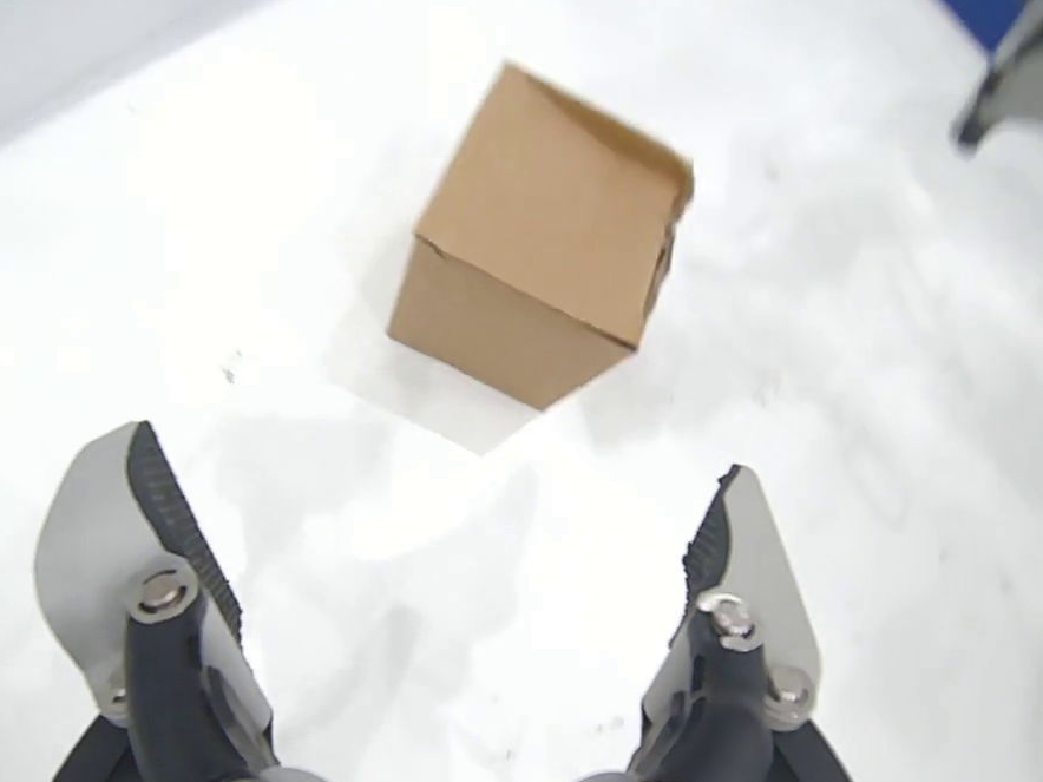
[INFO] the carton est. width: 82mm
